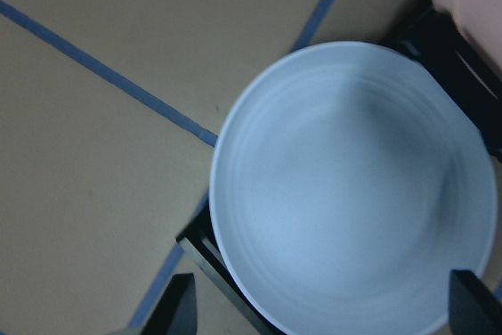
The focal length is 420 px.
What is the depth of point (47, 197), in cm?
34.3
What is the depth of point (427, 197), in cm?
31.5
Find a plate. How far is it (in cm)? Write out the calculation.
Location: (352, 188)
Endpoints: (210, 193), (495, 193)
Size in pixels = 495 - 210 = 285 px
Physical size ≈ 19.7 cm
Depth = focal length * physical size / size in pixels = 420 * 19.7 / 285 = 29.0 cm
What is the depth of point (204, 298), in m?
0.346
